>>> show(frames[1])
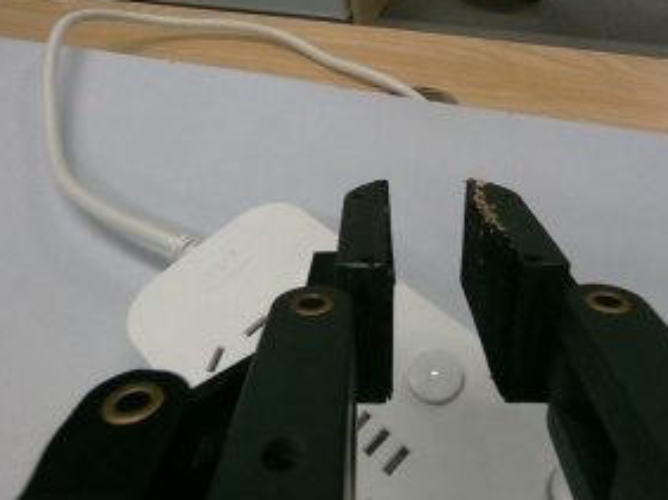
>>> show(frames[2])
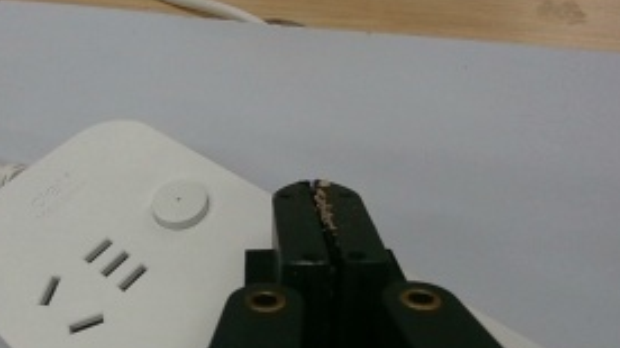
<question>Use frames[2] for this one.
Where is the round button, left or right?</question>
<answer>Left.</answer>
